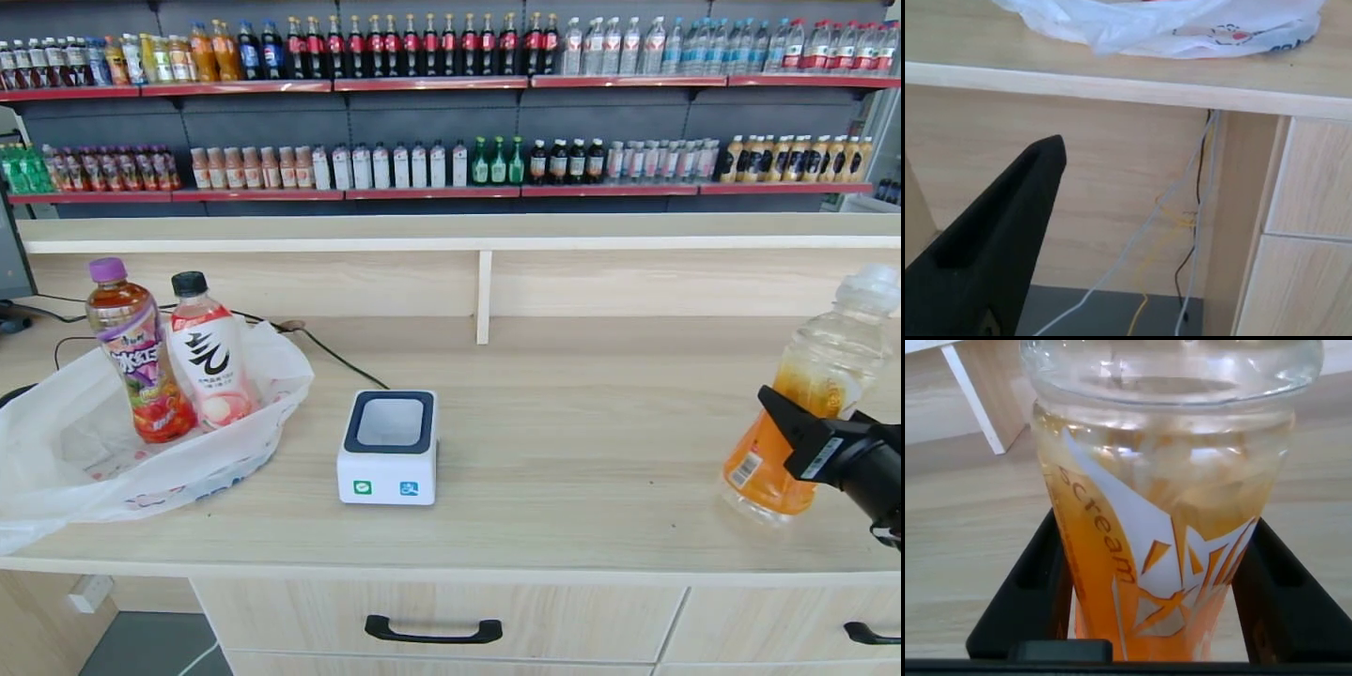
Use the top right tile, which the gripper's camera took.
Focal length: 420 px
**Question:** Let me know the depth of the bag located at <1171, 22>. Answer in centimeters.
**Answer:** Maybe 28.6 cm.

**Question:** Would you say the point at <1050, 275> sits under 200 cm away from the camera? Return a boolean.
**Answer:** true

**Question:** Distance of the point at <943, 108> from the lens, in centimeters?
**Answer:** 95.2 cm.

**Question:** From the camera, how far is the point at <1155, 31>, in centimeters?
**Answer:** Close to 28.7 cm.

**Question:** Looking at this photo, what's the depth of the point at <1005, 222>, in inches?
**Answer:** That's 3.8 in.

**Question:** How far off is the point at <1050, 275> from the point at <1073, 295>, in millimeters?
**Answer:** Roughly 96 mm in a straight line.

